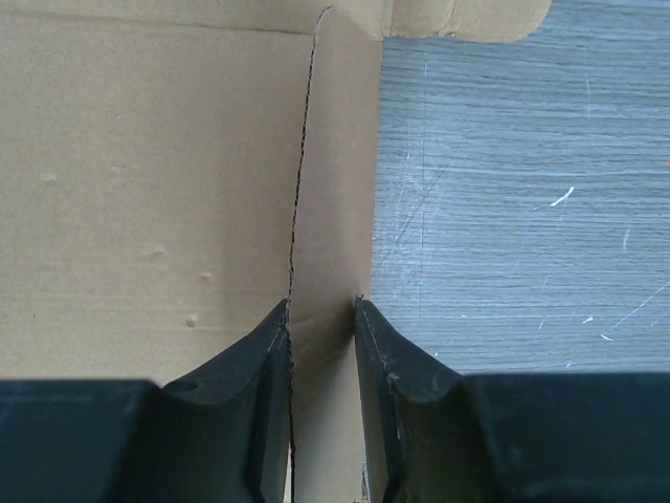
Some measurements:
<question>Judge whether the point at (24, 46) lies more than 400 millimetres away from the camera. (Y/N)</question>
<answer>N.</answer>
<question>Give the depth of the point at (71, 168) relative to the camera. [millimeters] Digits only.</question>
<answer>163</answer>
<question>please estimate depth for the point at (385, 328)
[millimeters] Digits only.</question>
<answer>112</answer>
